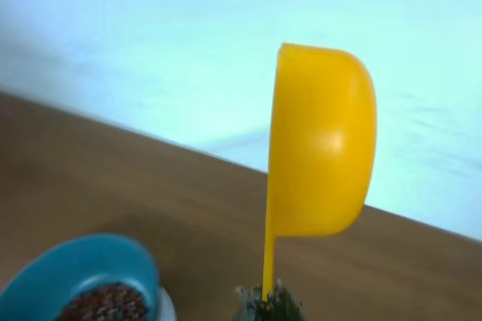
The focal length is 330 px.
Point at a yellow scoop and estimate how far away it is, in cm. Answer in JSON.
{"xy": [322, 133], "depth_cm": 9.5}
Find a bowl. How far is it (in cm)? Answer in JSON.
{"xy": [99, 259], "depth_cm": 39.6}
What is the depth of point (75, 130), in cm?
69.8
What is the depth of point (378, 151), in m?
0.46
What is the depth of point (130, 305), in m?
0.39
